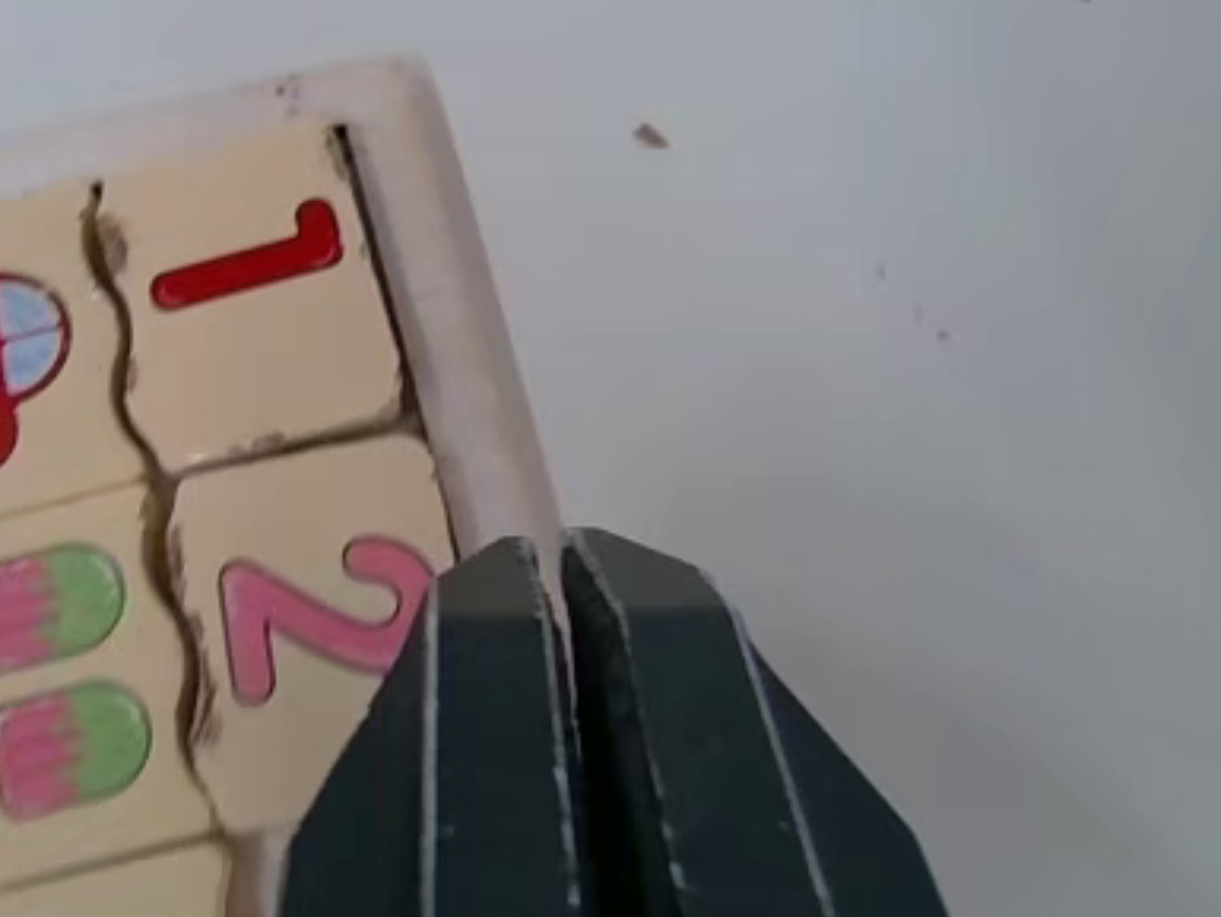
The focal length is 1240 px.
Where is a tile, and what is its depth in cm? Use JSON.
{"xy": [42, 661], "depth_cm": 12.1}
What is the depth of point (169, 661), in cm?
12.1
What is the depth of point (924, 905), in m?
0.063
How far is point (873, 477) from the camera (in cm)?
12.6
